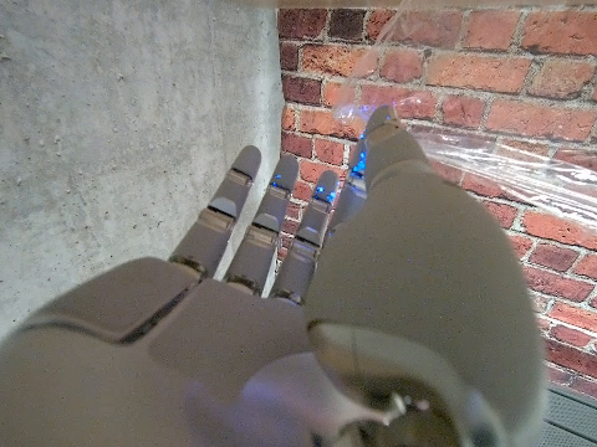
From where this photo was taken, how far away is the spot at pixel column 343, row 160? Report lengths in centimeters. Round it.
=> About 78 cm from the camera.
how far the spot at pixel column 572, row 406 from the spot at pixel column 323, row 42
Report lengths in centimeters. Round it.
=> Best guess: 112 cm.
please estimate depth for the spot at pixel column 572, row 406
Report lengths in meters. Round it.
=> Maybe 0.73 m.
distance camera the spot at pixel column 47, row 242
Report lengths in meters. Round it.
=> The camera is 0.45 m from the spot at pixel column 47, row 242.
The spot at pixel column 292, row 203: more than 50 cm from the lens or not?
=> Yep.
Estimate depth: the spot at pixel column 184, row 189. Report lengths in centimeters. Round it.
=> Estimated at 66 cm.
